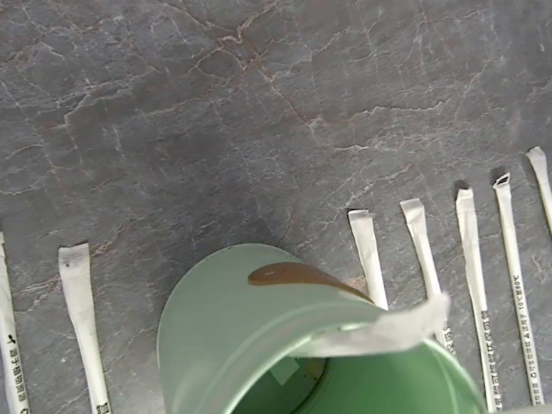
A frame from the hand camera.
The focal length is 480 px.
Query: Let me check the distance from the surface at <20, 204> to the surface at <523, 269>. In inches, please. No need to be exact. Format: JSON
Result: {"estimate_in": 13}
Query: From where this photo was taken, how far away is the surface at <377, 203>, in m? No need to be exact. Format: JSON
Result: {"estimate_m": 0.32}
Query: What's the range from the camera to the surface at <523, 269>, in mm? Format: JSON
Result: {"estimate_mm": 351}
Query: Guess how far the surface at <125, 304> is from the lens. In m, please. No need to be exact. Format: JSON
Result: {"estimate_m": 0.28}
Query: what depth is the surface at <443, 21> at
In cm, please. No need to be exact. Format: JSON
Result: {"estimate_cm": 32}
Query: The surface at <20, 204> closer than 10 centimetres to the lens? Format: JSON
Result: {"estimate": false}
